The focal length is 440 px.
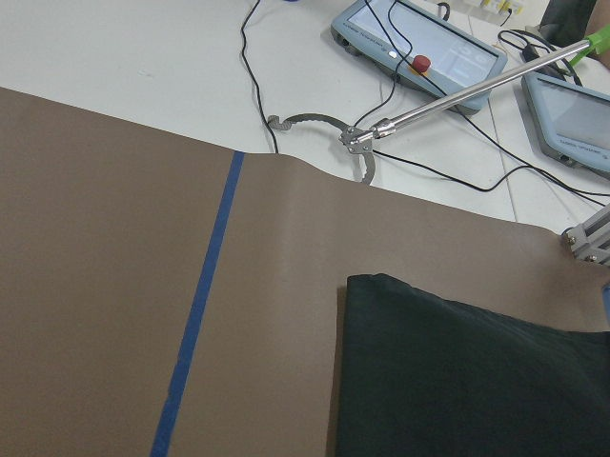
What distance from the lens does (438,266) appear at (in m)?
0.423

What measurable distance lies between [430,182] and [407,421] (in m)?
0.399

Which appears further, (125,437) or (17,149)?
(17,149)

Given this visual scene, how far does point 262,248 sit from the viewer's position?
381 millimetres

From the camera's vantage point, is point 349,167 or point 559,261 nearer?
point 559,261

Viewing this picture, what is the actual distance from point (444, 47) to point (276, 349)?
693 mm

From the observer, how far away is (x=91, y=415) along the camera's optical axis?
0.914 feet

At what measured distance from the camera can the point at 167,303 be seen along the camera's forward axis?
1.088 feet

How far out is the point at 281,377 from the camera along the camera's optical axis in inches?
12.76

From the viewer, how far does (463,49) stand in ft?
2.691

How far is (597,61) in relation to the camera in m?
1.024

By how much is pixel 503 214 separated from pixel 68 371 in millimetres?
585

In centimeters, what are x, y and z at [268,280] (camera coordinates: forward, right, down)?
(36.5, -3.1, 4.1)

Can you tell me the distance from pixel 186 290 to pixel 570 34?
4.706 ft

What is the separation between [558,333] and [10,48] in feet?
2.359

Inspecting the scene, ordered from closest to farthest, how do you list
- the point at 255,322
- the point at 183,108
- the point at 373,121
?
the point at 255,322 < the point at 183,108 < the point at 373,121

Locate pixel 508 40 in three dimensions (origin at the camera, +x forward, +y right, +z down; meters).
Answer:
(0.970, 0.445, -0.419)

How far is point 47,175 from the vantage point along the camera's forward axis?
0.365 metres

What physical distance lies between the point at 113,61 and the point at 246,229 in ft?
1.255

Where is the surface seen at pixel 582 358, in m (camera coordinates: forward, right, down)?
(0.389, 0.244, 0.112)

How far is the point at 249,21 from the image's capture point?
74.3 centimetres

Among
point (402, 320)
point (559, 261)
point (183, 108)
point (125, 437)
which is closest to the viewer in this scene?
point (125, 437)

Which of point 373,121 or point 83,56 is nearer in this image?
point 83,56
